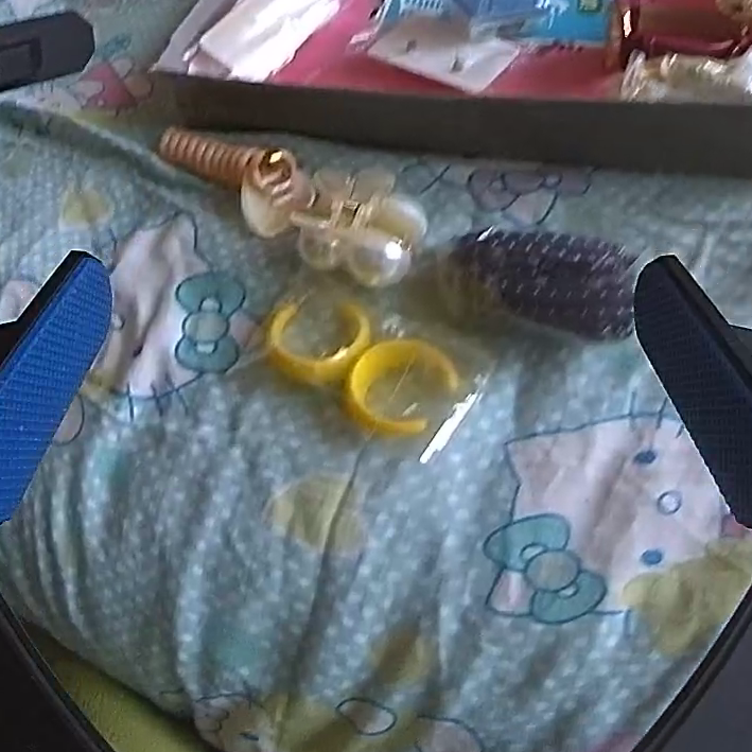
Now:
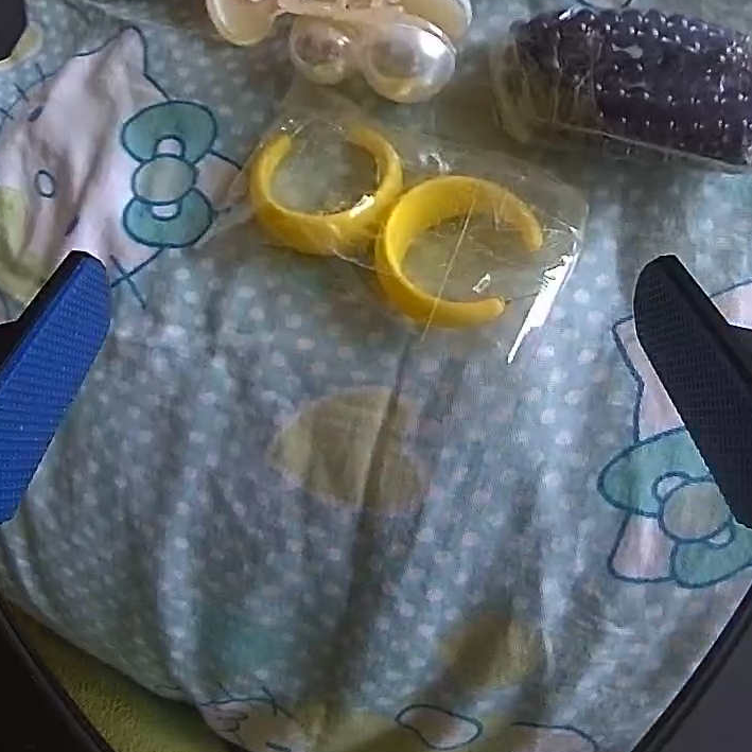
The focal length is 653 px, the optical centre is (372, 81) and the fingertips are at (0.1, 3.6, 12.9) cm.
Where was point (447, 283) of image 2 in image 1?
[390, 408]
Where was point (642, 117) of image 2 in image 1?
[532, 306]
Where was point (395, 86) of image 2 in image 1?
[368, 277]
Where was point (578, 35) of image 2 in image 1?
[490, 250]
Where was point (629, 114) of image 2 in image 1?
[523, 304]
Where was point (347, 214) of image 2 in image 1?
[329, 360]
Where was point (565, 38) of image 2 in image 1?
[482, 252]
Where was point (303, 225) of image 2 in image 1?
[300, 365]
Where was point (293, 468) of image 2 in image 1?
[280, 521]
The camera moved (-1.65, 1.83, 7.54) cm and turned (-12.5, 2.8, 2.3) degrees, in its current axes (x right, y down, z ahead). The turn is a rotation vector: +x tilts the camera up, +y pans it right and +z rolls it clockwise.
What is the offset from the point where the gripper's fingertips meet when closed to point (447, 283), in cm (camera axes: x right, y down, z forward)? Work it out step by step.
In image 1: (390, 408)
Lens distortion: large, but it mostly cancels out here
With the camera's turn undone = (390, 408) rotated by (12.5, -2.8, -2.3) degrees = (367, 245)
Shift in x = 367 - 447 = -80 px
Pixels from centre = 367 - 372 = -5 px
Depth = (focal length * move right - pixels from centre * move ahead) / shift = (653 * (-1.65) - (-5) * 7.54) / (-80) = (-1077.45 - (-37.7)) / (-80) = -1039.75 / (-80) = 13.0 cm
Right of the camera ~ 1.6 cm
Down from the camera ~ 4.2 cm
From the fingertips = (right, down, depth) - fingertips = (1.6, 4.2, 13.0) - (0.1, 3.6, 12.9) = (1.5, 0.6, 0.1) cm
Between the fingers? yes
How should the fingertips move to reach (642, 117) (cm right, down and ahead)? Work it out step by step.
In image 1: (532, 306)
Lens distortion: large, but it mostly cancels out here
With the camera's turn undone = (532, 306) rotated by (12.5, -2.8, -2.3) degrees = (497, 149)
Shift in x = 497 - 642 = -145 px
Pixels from centre = 497 - 372 = 125 px
Depth = (focal length * move right - pixels from centre * move ahead) / shift = (653 * (-1.65) - 125 * 7.54) / (-145) = (-1077.45 - 942.5) / (-145) = -2019.95 / (-145) = 13.9 cm
Right of the camera ~ 6.1 cm
Down from the camera ~ 0.8 cm
From the fingertips = (right, down, depth) - fingertips = (6.1, 0.8, 13.9) - (0.1, 3.6, 12.9) = (6.0, -2.8, 1.0) cm
Between the fingers? no
